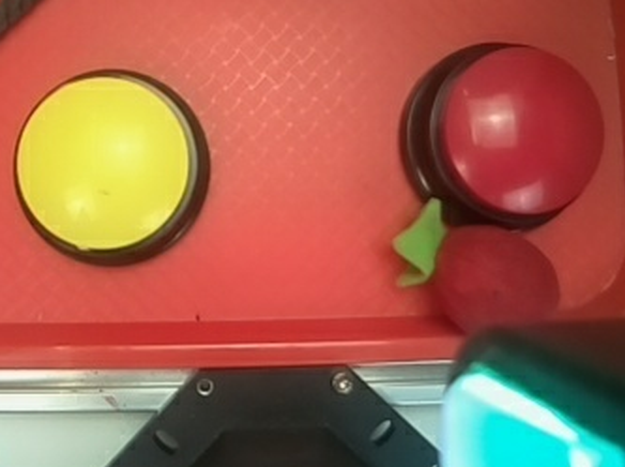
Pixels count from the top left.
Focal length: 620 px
**Question:** Distance of the surface at (481, 229) relative to the yellow button at (109, 160)?
**Answer:** 157mm

**Question:** Roughly how far is the surface at (331, 154) from the surface at (239, 119) in the actual scene?
**Answer:** 46mm

**Question:** Locate the red strawberry toy with one point.
**Answer:** (496, 276)

**Question:** how far away is the red button from the camera in this shot
**Answer:** 260mm

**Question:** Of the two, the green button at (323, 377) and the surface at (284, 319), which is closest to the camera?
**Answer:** I'd need a view that shows the green button, and this one doesn't.

